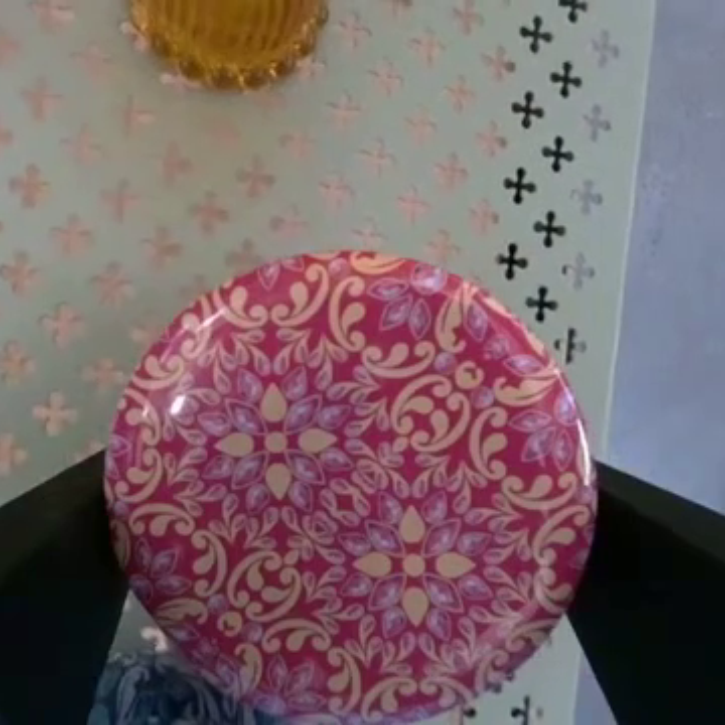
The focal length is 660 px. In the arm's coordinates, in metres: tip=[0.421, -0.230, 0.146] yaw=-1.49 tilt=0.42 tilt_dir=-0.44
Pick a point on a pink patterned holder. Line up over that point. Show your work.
Pink patterned holder: at (351, 484)
Where the gripper would land: (345, 471)
Gap right in the picture ≈ -0.011 m
Gap up in the picture ≈ 0.004 m
Picture right, in the arm's axes = (cos(yaw), sin(yaw)) = (cos(-1.49), sin(-1.49)) = (0.081, -0.997)
Picture up, in the arm's axes = (-sin(yaw), cos(yaw)) = (0.997, 0.081)
Move = gap right × picture right + gap up × picture up = -0.011 × (0.081, -0.997) + 0.004 × (0.997, 0.081) = (0.003, 0.011) m
Target = tip + move = (0.421, -0.230) + (0.003, 0.011) = (0.424, -0.219) m
Distance to move = √(0.003² + 0.011²) = 0.011 m
Lined up before moving (within 0.02 m)? 0.011 < 0.02, so yes
